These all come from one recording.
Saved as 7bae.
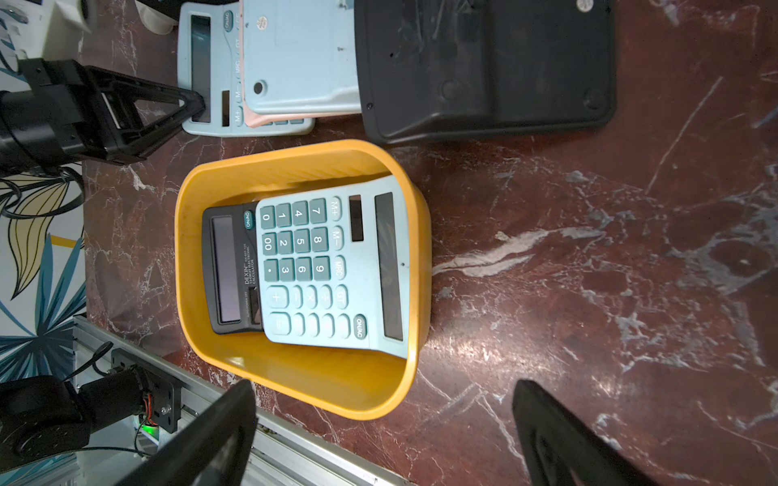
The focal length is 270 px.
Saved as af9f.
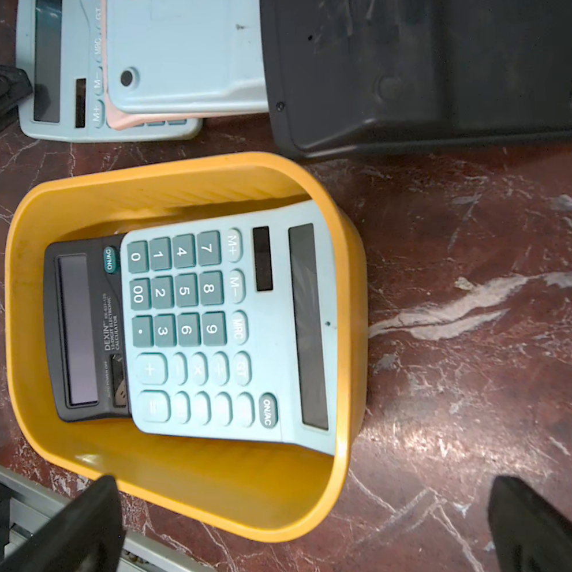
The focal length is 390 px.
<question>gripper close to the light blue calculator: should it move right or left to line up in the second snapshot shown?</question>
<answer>Left</answer>
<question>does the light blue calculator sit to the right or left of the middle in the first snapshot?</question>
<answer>Left</answer>
